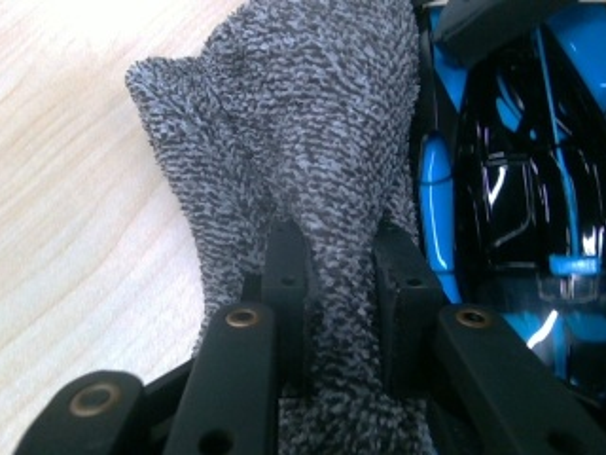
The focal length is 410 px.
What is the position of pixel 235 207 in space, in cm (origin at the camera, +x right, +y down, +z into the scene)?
(-1.5, -0.4, 9.2)

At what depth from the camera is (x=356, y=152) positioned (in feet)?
0.261

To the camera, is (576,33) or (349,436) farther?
(576,33)

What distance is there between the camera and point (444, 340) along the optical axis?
2.52 inches

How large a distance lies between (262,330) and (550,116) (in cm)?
9.6

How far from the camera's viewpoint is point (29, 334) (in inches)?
4.82

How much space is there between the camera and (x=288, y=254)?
7.6cm

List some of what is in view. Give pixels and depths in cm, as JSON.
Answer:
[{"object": "car", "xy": [540, 190], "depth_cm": 10.4}, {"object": "grey terry cloth", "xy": [302, 124], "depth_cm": 8.2}]

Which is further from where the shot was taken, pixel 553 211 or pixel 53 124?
pixel 53 124

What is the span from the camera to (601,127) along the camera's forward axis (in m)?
0.109

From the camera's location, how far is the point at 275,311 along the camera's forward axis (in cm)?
6.7

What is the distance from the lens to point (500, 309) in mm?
104

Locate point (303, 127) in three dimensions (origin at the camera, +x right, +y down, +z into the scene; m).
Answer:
(0.000, -0.020, 0.082)

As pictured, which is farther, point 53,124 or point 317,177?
point 53,124

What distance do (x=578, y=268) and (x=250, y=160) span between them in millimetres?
84

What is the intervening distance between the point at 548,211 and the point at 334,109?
6.3 centimetres

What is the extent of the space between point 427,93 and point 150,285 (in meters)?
0.099

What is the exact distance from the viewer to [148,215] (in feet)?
0.433
